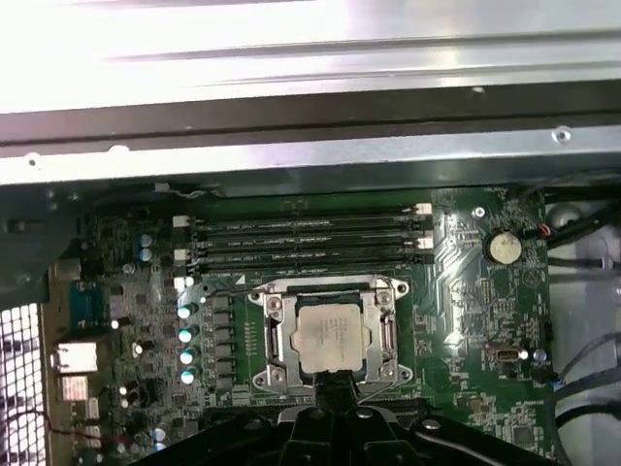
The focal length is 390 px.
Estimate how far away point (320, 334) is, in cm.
24.0
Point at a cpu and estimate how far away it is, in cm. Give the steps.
Location: (331, 338)
Endpoints: (292, 340), (363, 336)
Apparent size = sqrt((363 - 292)^2 + (340 - 336)^2) = 71 px
Real size: about 4.4 cm
Depth = focal length * real size / apparent size = 390 * 4.4 / 71 = 24.2 cm
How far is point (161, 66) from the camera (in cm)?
26.9
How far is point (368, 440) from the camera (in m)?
0.098
